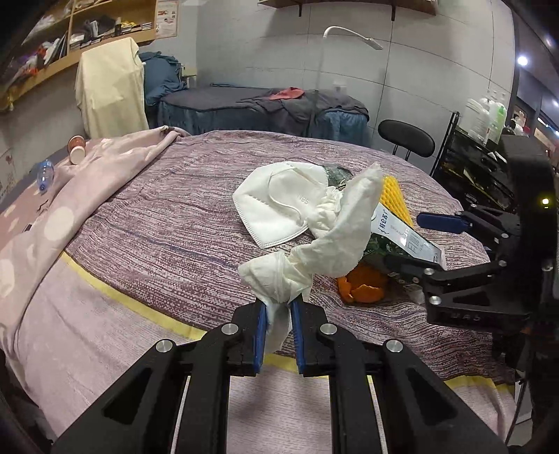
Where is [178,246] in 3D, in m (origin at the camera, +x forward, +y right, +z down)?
(0.224, -0.116, 0.013)

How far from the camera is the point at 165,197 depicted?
0.991 feet

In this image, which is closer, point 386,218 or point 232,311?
point 232,311

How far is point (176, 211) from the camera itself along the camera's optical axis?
0.898 ft

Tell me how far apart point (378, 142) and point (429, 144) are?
41.9 cm

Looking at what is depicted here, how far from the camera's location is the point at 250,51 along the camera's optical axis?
137.6 cm

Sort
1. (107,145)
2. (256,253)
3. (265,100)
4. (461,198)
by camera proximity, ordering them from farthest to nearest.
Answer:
(265,100) → (461,198) → (107,145) → (256,253)

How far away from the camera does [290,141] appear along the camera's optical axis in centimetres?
42.9

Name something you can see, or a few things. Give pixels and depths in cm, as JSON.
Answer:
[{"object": "white tissue wad", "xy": [314, 251], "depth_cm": 11.1}]

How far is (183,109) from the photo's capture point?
116.2cm

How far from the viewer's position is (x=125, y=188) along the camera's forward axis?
0.339m

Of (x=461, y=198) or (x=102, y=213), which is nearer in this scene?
(x=102, y=213)

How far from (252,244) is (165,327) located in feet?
0.389

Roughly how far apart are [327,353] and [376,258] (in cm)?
14.4

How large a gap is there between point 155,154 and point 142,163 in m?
0.057

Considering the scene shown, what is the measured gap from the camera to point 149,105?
1.379 meters

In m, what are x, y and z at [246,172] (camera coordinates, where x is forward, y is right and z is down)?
(0.346, -0.056, -0.104)

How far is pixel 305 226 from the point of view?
9.67 inches
